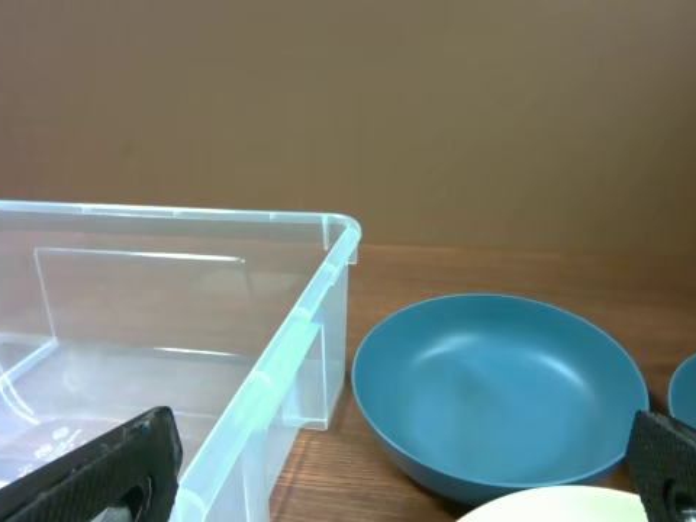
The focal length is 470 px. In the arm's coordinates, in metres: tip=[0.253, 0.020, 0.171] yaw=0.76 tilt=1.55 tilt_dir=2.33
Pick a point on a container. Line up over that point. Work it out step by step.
Container: pixel (138, 309)
Going straight down, the gripper lands: below the image
Error right in the image ~ -0.242 m
Error up in the image ~ 0.273 m
Image right, in the arm's axes = (cos(yaw), sin(yaw)) = (cos(0.76), sin(0.76)) = (0.725, 0.689)
Image up, in the arm's axes = (-sin(yaw), cos(yaw)) = (-0.689, 0.725)
Move = error right * image right + error up * image up = -0.242 * (0.725, 0.689) + 0.273 * (-0.689, 0.725) = (-0.364, 0.031) m
Target = tip + move = (0.253, 0.020) + (-0.364, 0.031) = (-0.111, 0.051) m
Distance to move = sqrt((-0.364)**2 + 0.031**2) = 0.365 m
Lined up to begin with (within 0.02 m)? 0.365 >= 0.02, so no
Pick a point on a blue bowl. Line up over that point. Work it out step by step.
Blue bowl: pixel (499, 390)
Going straight down, the gripper lands: below the image
Error right in the image ~ 0.066 m
Error up in the image ~ 0.224 m
Image right, in the arm's axes = (cos(yaw), sin(yaw)) = (cos(0.76), sin(0.76)) = (0.725, 0.689)
Image up, in the arm's axes = (-sin(yaw), cos(yaw)) = (-0.689, 0.725)
Move = error right * image right + error up * image up = 0.066 * (0.725, 0.689) + 0.224 * (-0.689, 0.725) = (-0.106, 0.208) m
Target = tip + move = (0.253, 0.020) + (-0.106, 0.208) = (0.147, 0.228) m
Distance to move = sqrt((-0.106)**2 + 0.208**2) = 0.233 m
Lined up to begin with (within 0.02 m)? 0.233 >= 0.02, so no
